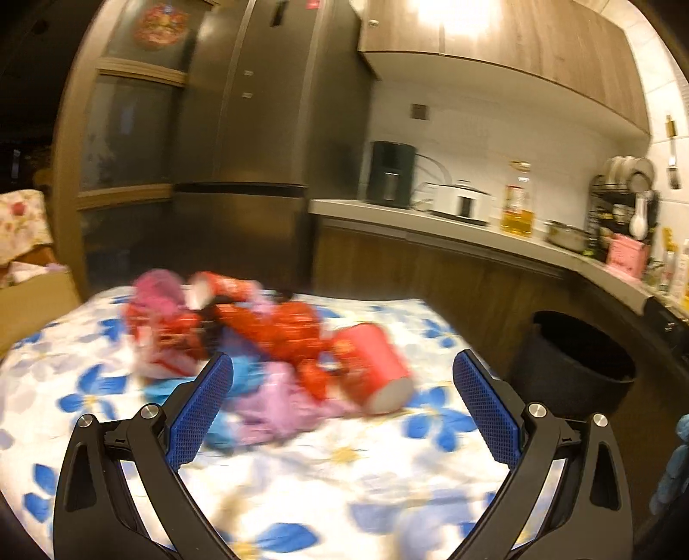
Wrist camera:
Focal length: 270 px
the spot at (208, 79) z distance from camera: 79.0 centimetres
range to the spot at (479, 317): 83.2 centimetres
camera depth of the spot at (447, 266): 83.2 centimetres
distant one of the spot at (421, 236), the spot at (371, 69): the spot at (371, 69)
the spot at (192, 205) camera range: 98.5 centimetres
